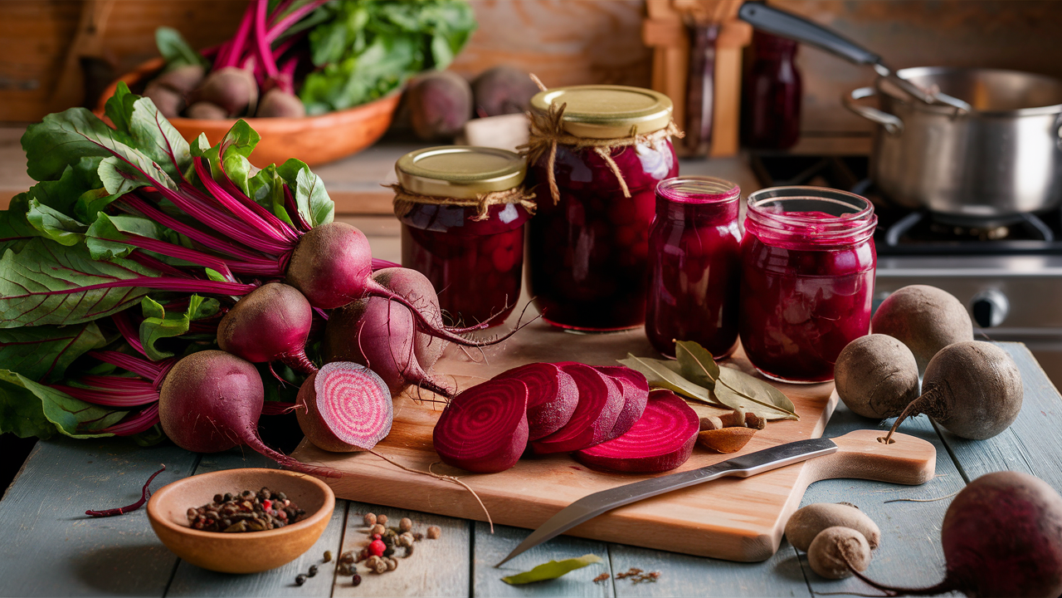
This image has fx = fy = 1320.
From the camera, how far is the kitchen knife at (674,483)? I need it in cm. About 70.8 centimetres from the camera.
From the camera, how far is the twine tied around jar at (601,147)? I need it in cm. About 84.2 centimetres from the camera.
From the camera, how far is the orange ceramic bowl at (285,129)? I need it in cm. About 116.2 centimetres from the camera.
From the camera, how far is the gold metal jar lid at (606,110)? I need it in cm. About 85.6 centimetres from the camera.
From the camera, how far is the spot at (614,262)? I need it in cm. About 87.7 centimetres from the camera.
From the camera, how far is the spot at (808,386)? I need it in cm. About 82.6 centimetres from the camera.
